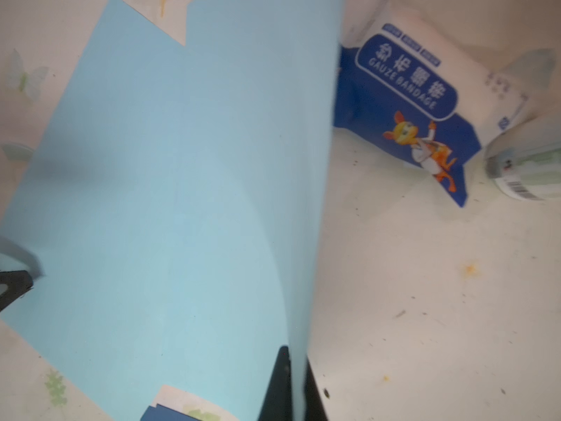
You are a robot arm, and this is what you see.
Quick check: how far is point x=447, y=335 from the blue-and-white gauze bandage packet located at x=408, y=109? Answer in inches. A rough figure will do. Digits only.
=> 6
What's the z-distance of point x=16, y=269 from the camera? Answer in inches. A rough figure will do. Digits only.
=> 10
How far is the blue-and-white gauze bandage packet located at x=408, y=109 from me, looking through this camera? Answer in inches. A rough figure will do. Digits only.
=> 6
